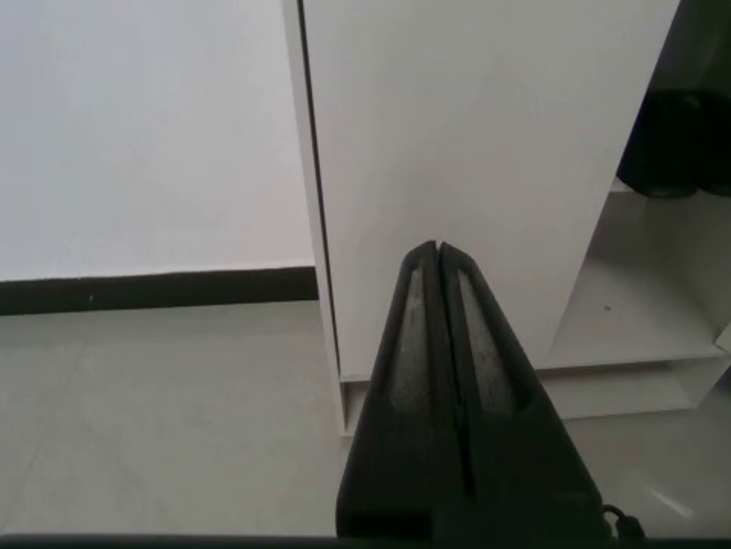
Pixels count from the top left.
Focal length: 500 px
From the camera's point of view, is the spot at (702, 500) more than 100 cm away? (yes/no) -> no
I'm trying to figure out if the spot at (443, 174) or the spot at (60, 441) is closer to the camera. Which? Answer in a sentence. -> The spot at (443, 174) is nearer.
distance from camera to the spot at (582, 194) (cm)? Answer in a sentence. -> It's 44.4 cm away.
From where this photo was taken, how far away is the spot at (258, 179) (cm)? Tell me briefly. -> 75.7 cm.
How far off is the spot at (603, 389) from whoever took this picture (cm)? Tell me briefly. -> Roughly 75.3 cm.
